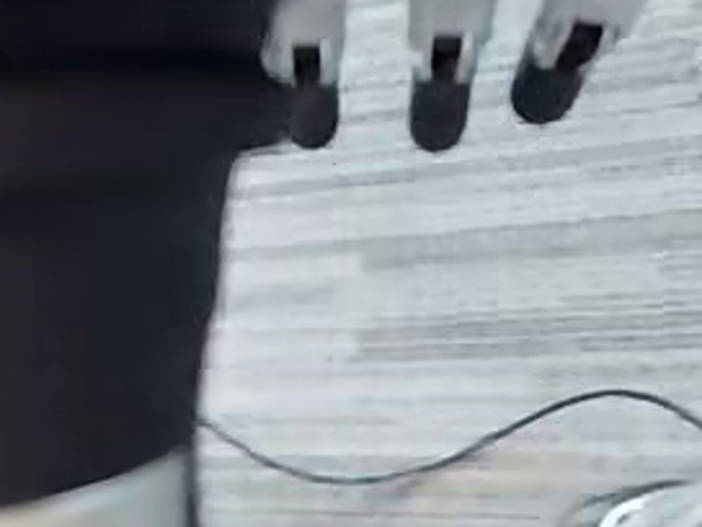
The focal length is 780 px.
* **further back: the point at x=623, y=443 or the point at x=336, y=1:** point at x=623, y=443
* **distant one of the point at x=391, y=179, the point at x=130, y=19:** point at x=391, y=179
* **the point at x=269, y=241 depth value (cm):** 65.9
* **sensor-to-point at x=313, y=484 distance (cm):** 61.1
